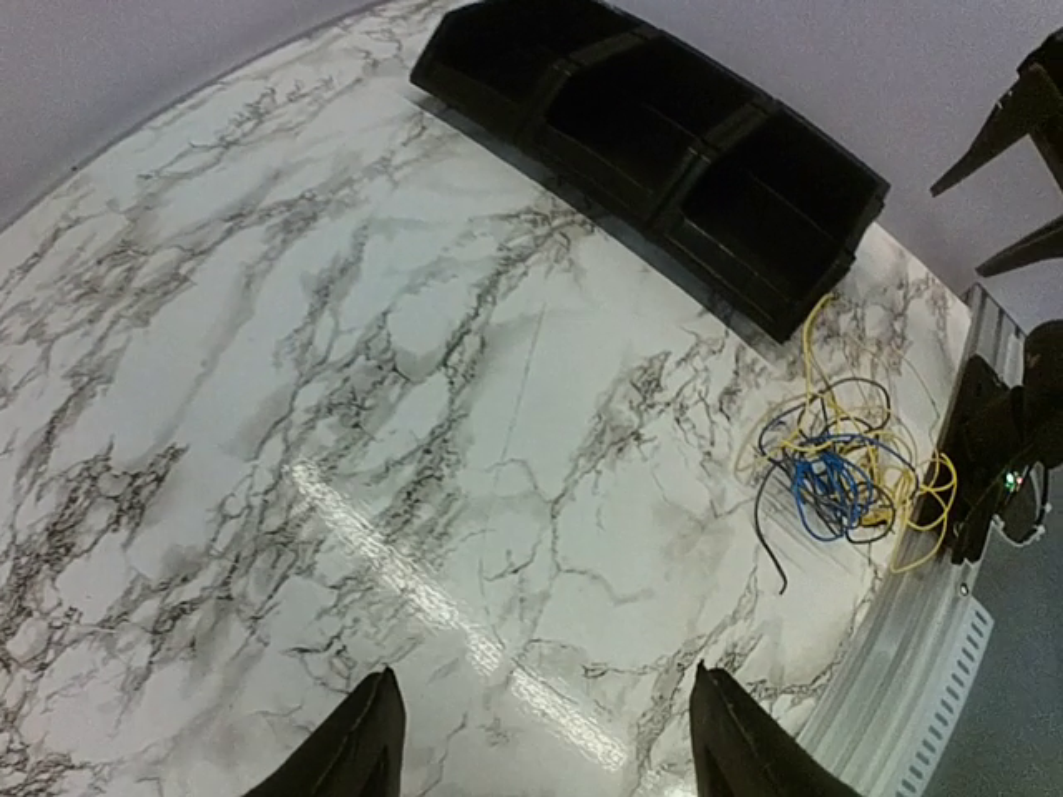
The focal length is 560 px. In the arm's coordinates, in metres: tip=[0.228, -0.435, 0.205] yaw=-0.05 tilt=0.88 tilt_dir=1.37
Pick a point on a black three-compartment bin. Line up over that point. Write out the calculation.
Black three-compartment bin: pixel (706, 165)
Going straight down, the gripper lands at: (483, 670)
Offset right in the picture ≈ 0.129 m
Offset up in the picture ≈ 0.294 m
Picture right, in the arm's axes = (cos(yaw), sin(yaw)) = (cos(-0.05), sin(-0.05)) = (0.999, -0.050)
Picture up, in the arm's axes = (-sin(yaw), cos(yaw)) = (0.050, 0.999)
Move = offset right * picture right + offset up * picture up = 0.129 * (0.999, -0.050) + 0.294 * (0.050, 0.999) = (0.144, 0.287) m
Target = tip + move = (0.228, -0.435) + (0.144, 0.287) = (0.372, -0.148) m
Length of the move = sqrt(0.144^2 + 0.287^2) = 0.321 m
Lined up before moving (within 0.02 m)? 0.321 >= 0.02, so no
